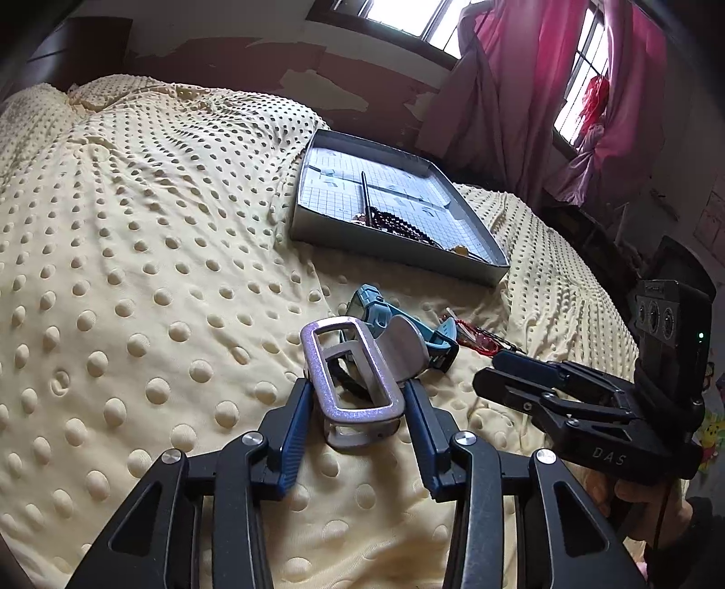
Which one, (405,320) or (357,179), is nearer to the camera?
(405,320)

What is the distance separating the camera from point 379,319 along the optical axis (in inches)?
6.30

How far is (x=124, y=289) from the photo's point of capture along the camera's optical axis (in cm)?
10.0

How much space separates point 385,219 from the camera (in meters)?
0.294

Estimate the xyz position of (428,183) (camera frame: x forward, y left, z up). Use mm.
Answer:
(485, -135, 256)

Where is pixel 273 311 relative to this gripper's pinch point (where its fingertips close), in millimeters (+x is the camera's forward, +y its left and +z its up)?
(29, 49, 37)

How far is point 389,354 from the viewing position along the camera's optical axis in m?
0.130

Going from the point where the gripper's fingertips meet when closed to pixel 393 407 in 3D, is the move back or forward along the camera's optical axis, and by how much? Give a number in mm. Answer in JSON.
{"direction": "back", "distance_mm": 23}

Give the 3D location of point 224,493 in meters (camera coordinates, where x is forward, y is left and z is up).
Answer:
(0.054, 0.034, -0.045)

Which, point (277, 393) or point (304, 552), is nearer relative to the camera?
point (304, 552)

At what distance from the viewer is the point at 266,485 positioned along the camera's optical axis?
2.52 inches

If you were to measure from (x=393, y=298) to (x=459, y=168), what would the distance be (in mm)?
1117

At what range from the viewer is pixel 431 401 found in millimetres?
159

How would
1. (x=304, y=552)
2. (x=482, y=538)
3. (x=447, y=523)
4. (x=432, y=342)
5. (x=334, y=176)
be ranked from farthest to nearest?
1. (x=334, y=176)
2. (x=432, y=342)
3. (x=447, y=523)
4. (x=304, y=552)
5. (x=482, y=538)

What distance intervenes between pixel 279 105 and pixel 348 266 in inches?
16.18

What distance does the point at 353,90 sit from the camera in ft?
2.814

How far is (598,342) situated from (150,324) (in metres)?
0.525

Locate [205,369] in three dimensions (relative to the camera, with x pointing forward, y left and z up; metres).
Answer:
(0.105, 0.065, -0.023)

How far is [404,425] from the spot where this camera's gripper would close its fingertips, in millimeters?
33

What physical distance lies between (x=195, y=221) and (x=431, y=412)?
7.31 inches

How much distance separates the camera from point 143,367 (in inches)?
3.45

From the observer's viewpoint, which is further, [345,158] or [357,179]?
[345,158]

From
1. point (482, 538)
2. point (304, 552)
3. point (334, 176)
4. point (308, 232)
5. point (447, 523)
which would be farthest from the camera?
point (334, 176)

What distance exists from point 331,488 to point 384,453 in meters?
0.033

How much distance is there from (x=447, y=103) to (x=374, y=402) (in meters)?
1.225

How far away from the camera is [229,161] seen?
0.813 ft

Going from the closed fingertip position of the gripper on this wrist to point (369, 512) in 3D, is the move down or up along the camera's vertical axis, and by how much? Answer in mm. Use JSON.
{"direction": "down", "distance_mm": 47}
